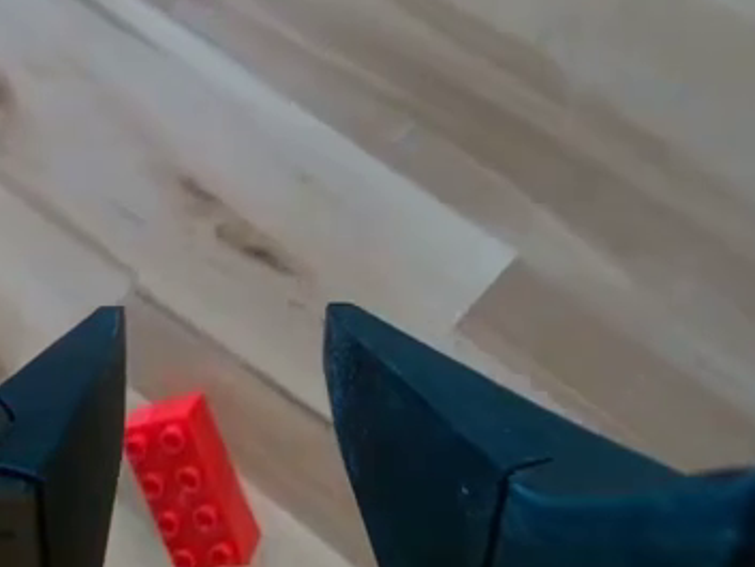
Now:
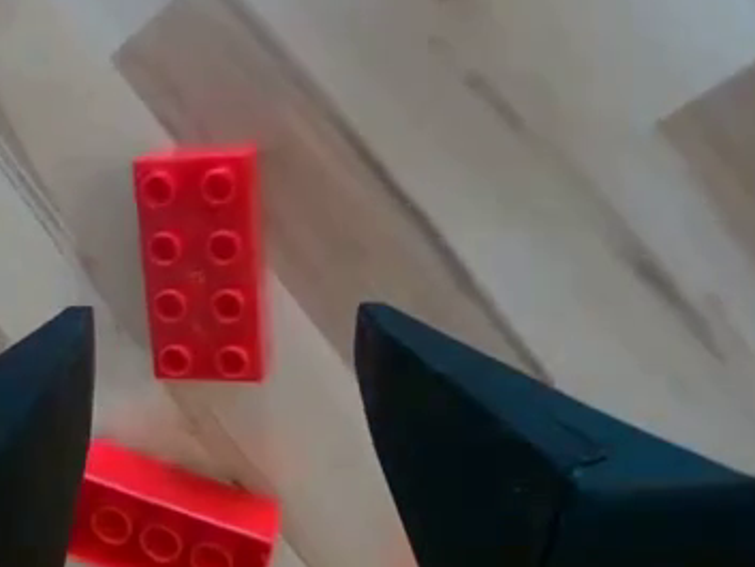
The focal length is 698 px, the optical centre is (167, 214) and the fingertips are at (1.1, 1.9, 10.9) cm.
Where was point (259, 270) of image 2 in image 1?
[224, 484]
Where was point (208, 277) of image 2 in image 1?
[185, 500]
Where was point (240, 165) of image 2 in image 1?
[186, 420]
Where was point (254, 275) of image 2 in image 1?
[216, 493]
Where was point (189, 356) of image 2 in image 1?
[191, 557]
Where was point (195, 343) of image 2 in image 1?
[192, 547]
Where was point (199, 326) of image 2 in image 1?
[191, 535]
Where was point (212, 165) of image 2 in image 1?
[166, 426]
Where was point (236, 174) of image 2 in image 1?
[182, 428]
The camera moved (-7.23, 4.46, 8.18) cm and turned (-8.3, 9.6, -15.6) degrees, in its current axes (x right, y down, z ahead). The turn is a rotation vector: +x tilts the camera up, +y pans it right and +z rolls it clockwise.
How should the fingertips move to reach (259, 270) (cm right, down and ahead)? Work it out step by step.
In image 1: (224, 484)
Lens distortion: small
With the camera's turn undone = (224, 484) rotated by (8.3, -9.6, 15.6) degrees = (49, 365)
Disparity in x = 49 − 259 = -210 px
Pixels from centre = 49 − 167 = -118 px
Depth = (focal length × move right − pixels from centre × move ahead) ÷ disparity = (698 × (-7.23) − (-118) × 8.18) ÷ (-210) = (-5046.54 − (-965.24)) ÷ (-210) = -4081.3 ÷ (-210) = 19.4 cm
Right of the camera = (x − centre x) × depth ÷ focal length = (259 − 167) × 19.4 ÷ 698 = 2.6 cm
Down from the camera = (y − centre y) × depth ÷ focal length = (270 − 214) × 19.4 ÷ 698 = 1.6 cm
Offset = (right, down, depth) − fingertips = (2.6, 1.6, 19.4) − (1.1, 1.9, 10.9) = (1.5, -0.3, 8.5) cm
Would the fingertips close on that exact spot? no
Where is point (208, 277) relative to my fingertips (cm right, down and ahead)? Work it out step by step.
In image 1: (185, 500)
Lens distortion: small
With the camera's turn undone = (185, 500) rotated by (8.3, -9.6, 15.6) degrees = (8, 372)
Disparity in x = 8 − 208 = -200 px
Pixels from centre = 8 − 167 = -159 px
Depth = (focal length × move right − pixels from centre × move ahead) ÷ disparity = (698 × (-7.23) − (-159) × 8.18) ÷ (-200) = (-5046.54 − (-1300.62)) ÷ (-200) = -3745.92 ÷ (-200) = 18.7 cm
Right of the camera = (x − centre x) × depth ÷ focal length = (208 − 167) × 18.7 ÷ 698 = 1.1 cm
Down from the camera = (y − centre y) × depth ÷ focal length = (277 − 214) × 18.7 ÷ 698 = 1.7 cm
Offset = (right, down, depth) − fingertips = (1.1, 1.7, 18.7) − (1.1, 1.9, 10.9) = (0.0, -0.2, 7.8) cm
Would the fingertips close on that exact spot? no
